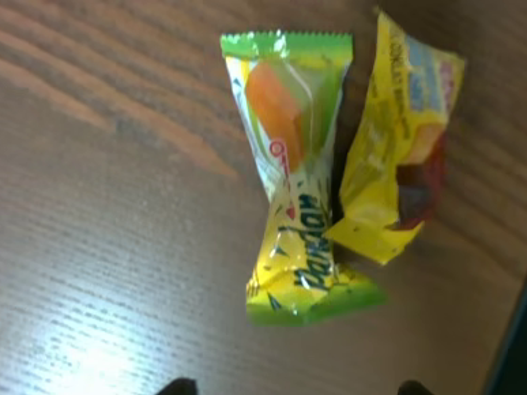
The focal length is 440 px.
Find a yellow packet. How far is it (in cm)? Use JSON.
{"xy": [394, 170], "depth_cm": 18.4}
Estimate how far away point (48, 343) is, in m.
0.201
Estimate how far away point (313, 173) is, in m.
0.178
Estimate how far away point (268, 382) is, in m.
0.217
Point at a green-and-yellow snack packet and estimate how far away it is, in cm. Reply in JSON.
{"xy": [285, 66], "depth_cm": 18.6}
